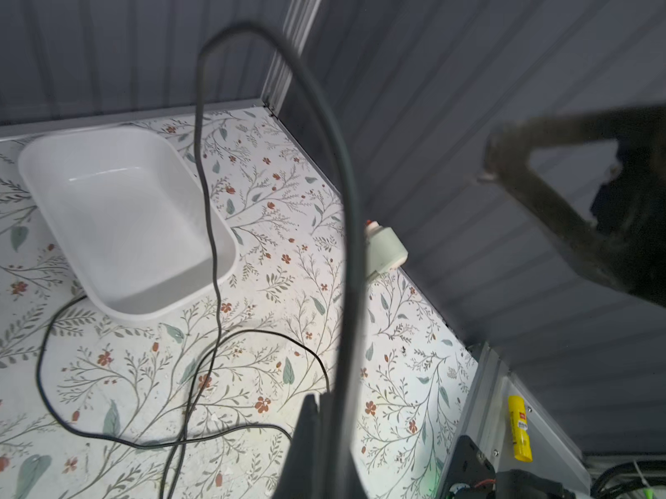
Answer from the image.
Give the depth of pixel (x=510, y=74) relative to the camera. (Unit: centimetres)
42.7 centimetres.

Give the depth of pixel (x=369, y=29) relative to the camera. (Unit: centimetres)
51.4 centimetres.

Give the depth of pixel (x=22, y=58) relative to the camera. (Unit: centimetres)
32.9 centimetres.

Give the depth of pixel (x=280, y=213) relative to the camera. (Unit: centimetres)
51.3 centimetres.

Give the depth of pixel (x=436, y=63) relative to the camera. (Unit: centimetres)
47.5 centimetres.

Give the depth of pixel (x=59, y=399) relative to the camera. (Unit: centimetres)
25.5 centimetres.

